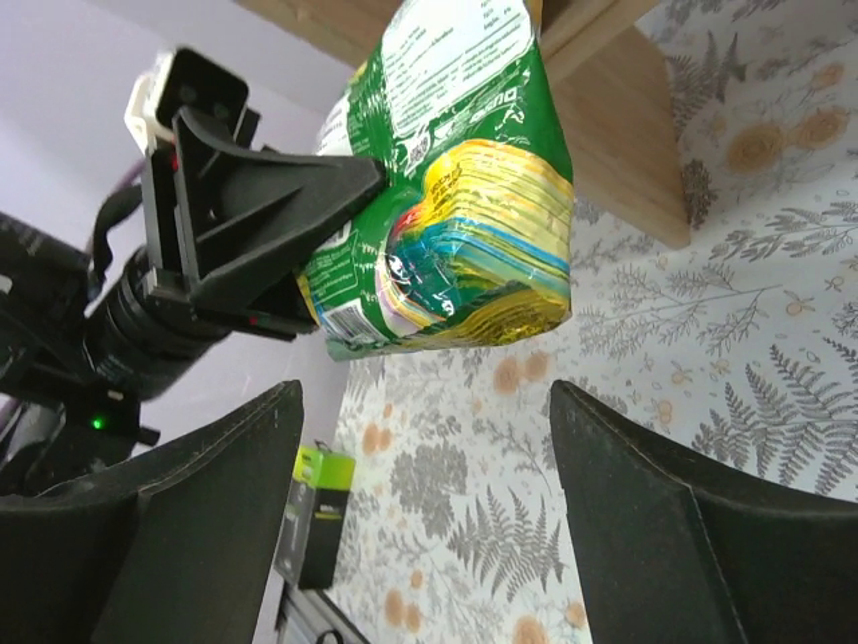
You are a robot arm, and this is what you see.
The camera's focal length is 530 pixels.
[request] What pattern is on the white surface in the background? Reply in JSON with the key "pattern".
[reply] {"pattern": "ferns and other plants"}
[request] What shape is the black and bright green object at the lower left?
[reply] It is shaped like a rectangular box.
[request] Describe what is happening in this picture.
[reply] A black robot gripper is holding a shiny green and yellow packet above a surface printed with plants, with two dark gripper fingers in the foreground.
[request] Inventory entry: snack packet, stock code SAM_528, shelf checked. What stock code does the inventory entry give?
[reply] The stock code is SAM_528.
[request] How far would my fingertips travel in a straight line to get to the bag at (456, 228)?
[reply] 48 millimeters.
